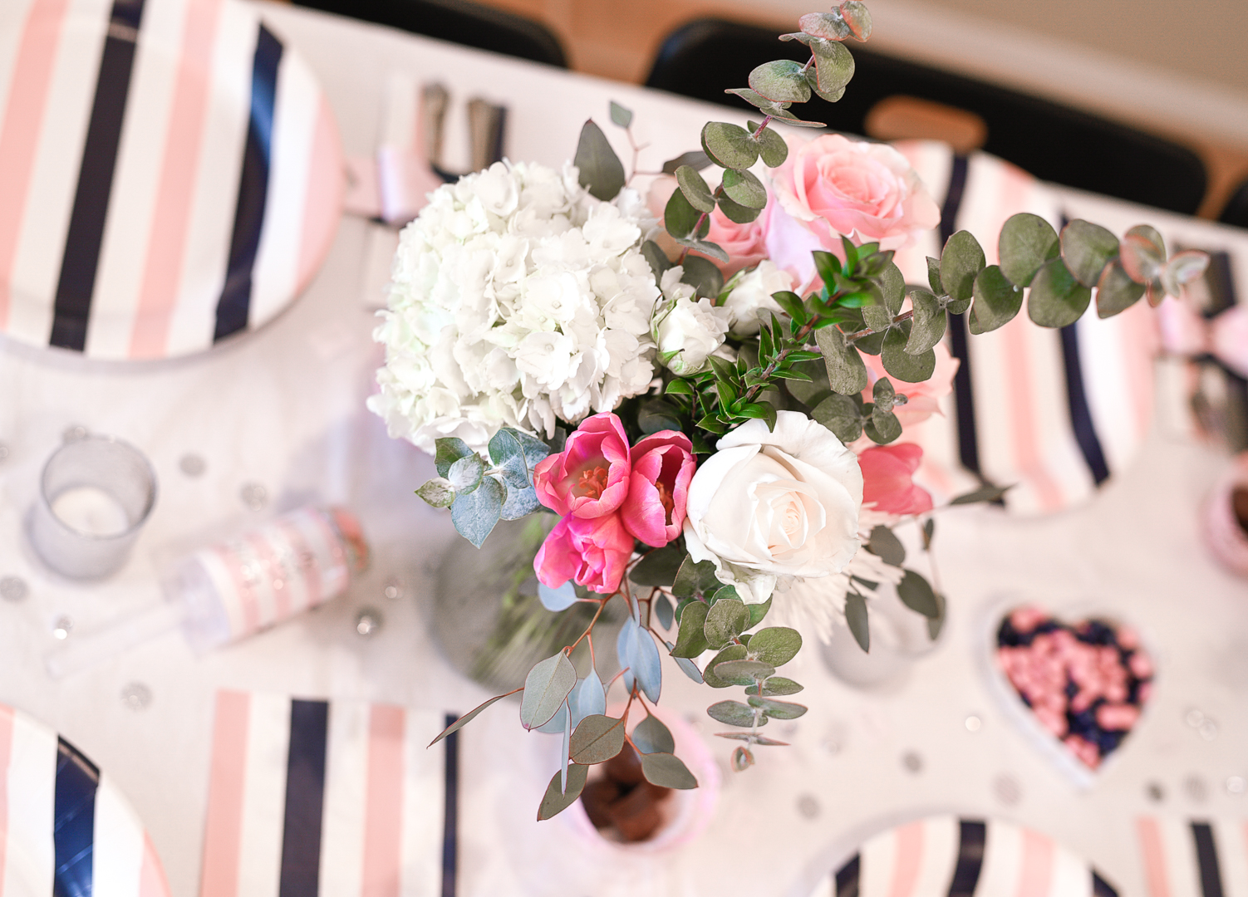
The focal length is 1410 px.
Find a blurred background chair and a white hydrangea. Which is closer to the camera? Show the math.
Blurred background chair: pixel (946, 114), depth ≈ 115.9 cm
White hydrangea: pixel (516, 307), depth ≈ 55.1 cm
Comparison: 55.1 < 115.9
Closer to the camera: white hydrangea
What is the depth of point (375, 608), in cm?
75.7
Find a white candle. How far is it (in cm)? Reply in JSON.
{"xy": [90, 512], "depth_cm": 71.2}
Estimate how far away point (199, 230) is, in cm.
78.8
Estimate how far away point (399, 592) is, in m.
0.763
